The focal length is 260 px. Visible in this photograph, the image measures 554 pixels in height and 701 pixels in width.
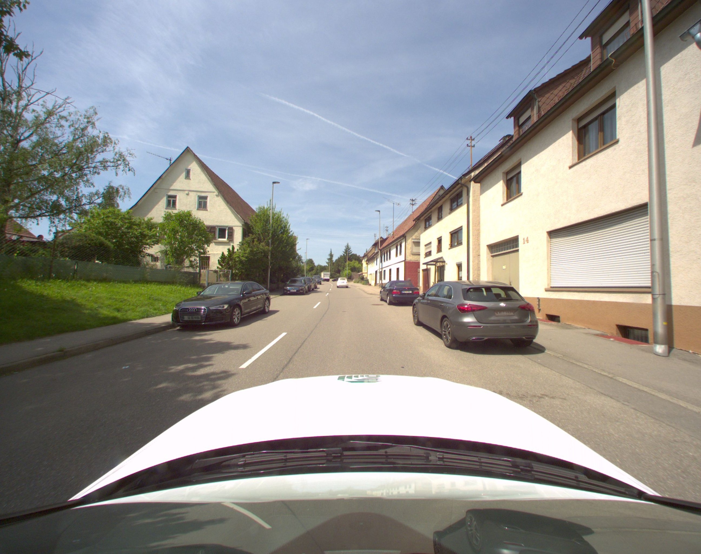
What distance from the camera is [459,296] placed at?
553cm

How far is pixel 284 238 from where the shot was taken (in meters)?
24.0

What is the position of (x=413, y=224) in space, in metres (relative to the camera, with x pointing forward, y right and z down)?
(24.63, 5.49, -4.72)

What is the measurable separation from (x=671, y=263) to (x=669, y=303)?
781 millimetres

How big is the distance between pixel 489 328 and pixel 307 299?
46.2 feet

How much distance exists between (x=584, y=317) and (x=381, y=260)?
2934cm

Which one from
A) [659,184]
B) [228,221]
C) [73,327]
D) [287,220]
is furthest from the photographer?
[287,220]

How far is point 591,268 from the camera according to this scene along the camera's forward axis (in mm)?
7130

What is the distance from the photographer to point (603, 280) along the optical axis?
6.81m

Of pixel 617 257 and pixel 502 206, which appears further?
pixel 502 206

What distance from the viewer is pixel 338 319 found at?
960 centimetres

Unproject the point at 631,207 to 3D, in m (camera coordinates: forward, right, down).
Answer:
(6.15, 6.48, -1.58)

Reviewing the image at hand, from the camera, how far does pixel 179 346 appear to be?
235 inches

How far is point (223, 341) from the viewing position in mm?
6465

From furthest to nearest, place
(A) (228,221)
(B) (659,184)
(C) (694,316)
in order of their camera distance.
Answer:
(A) (228,221), (B) (659,184), (C) (694,316)

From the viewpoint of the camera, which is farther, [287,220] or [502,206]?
[287,220]

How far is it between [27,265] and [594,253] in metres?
17.0

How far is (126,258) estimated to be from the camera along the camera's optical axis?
16.0 metres

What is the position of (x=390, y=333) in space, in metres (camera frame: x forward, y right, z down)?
(7.14, 0.95, 1.55)

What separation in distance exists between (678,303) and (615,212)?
2538 millimetres

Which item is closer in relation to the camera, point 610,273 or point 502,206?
point 610,273

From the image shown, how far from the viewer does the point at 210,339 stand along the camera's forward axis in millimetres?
6611

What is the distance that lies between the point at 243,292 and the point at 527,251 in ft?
34.2
